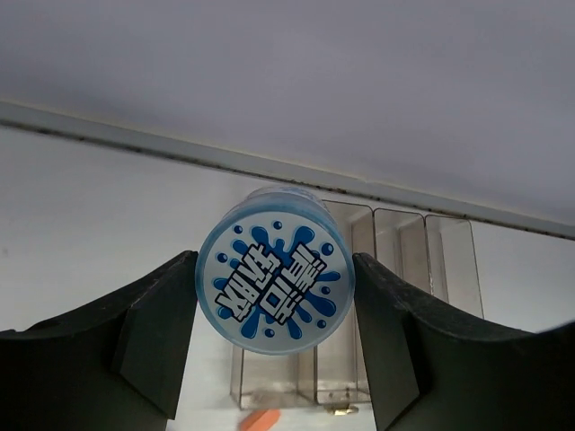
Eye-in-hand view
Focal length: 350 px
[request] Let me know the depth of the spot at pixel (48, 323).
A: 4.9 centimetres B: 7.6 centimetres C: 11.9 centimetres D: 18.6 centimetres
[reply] B
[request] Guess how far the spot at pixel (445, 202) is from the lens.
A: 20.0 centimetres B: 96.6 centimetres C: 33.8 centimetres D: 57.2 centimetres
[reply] D
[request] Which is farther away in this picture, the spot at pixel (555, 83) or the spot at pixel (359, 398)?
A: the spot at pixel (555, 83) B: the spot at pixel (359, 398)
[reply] B
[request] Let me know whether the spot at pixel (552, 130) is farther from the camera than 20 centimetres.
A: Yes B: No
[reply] A
